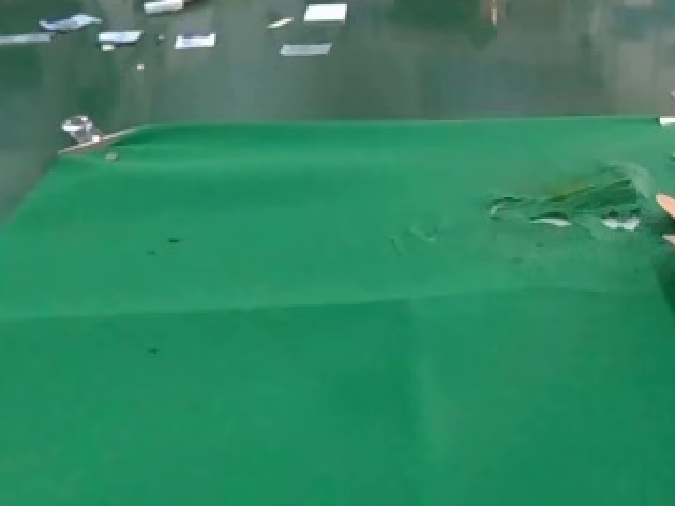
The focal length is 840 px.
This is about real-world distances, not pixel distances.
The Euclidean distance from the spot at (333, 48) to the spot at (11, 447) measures 291 cm.
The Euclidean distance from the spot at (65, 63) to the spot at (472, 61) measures 154 cm.
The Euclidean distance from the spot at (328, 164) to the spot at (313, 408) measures 33 cm.
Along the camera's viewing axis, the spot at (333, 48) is 323 cm out.
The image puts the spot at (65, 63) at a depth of 324 cm.
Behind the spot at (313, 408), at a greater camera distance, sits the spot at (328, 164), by 28 cm.
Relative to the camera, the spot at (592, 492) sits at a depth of 40 cm.
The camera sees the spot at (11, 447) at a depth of 47 cm.
